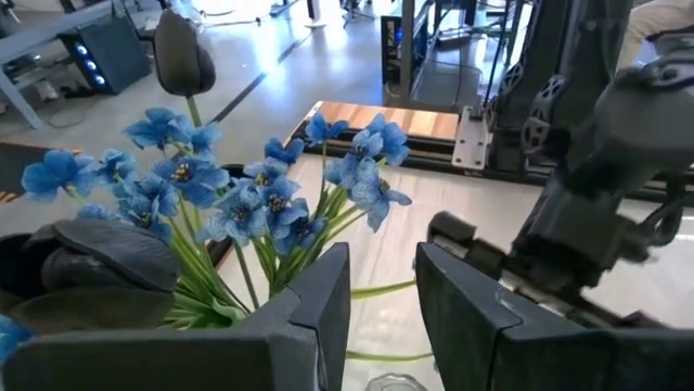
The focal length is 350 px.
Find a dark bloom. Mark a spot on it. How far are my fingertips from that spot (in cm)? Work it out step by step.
Where the fingertips would meet: at (383, 260), depth ≈ 11.0 cm
Dark bloom: at (182, 49), depth ≈ 19.9 cm
Ahead = object depth - fingertip depth = 19.9 - 11.0 = 8.9 cm
Right of the fingertips ≈ -10.6 cm
Down from the fingertips ≈ -10.5 cm
Straight-line distance = √(ahead² + right² + down²) = √(8.9² + (-10.6)² + (-10.5)²) = 17.4 cm
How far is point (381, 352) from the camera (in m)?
0.376
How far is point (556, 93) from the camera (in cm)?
30.6
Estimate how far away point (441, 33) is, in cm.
267.1
